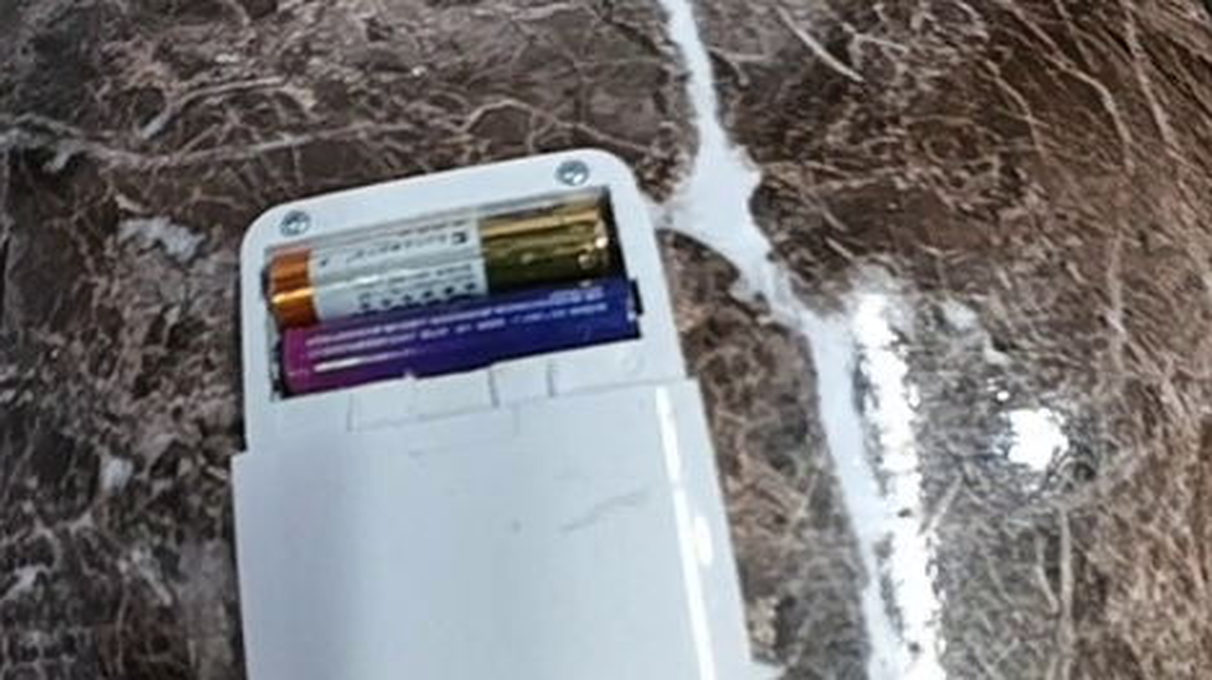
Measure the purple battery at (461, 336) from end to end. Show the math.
True size: about 4.2 cm
Opposite edges: (283, 364), (633, 309)
Size in the image = sqrt((633 - 283)^2 + (364 - 309)^2) = 354 px
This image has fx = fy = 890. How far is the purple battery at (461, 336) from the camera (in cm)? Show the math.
Depth = focal length * true size / size in the image = 890 * 4.2 / 354 = 10.6 cm
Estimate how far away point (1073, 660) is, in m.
0.100
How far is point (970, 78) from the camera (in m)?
0.124
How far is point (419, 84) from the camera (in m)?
0.130
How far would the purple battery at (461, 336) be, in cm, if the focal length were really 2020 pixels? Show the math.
Depth = focal length * true size / size in the image = 2020 * 4.2 / 354 = 24.0 cm
